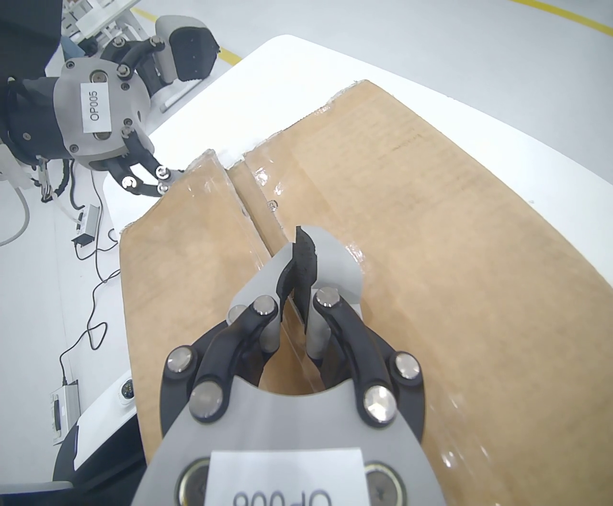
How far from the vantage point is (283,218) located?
146mm

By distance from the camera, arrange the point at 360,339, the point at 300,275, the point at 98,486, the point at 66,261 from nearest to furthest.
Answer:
the point at 360,339
the point at 300,275
the point at 98,486
the point at 66,261

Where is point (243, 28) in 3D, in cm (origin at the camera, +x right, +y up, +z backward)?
(-44.3, 189.1, -187.4)

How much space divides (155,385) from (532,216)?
0.227 meters

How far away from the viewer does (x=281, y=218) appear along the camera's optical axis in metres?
0.147

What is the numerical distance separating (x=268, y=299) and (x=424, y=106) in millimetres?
406

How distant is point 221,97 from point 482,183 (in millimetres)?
574

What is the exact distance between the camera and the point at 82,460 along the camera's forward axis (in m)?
0.566

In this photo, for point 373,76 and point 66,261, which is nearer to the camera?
point 373,76

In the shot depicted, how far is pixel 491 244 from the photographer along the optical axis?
11.0cm

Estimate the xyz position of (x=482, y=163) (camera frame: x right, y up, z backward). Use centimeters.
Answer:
(24.5, 10.8, -28.1)

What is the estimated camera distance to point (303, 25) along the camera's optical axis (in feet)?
5.282

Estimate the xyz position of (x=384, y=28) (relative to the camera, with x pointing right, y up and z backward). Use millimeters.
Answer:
(572, 1378, -1340)

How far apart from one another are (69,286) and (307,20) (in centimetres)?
244.9

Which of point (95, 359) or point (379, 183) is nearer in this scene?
point (379, 183)

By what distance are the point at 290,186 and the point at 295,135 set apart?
0.048 meters

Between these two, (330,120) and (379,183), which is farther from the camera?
(330,120)

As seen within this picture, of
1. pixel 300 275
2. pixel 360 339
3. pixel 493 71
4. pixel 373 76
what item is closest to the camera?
pixel 360 339

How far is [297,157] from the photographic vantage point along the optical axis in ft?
0.531

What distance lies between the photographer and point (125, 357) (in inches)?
41.15

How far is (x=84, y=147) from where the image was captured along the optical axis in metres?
0.148

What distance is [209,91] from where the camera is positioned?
1.785 ft

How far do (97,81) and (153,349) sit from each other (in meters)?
0.184
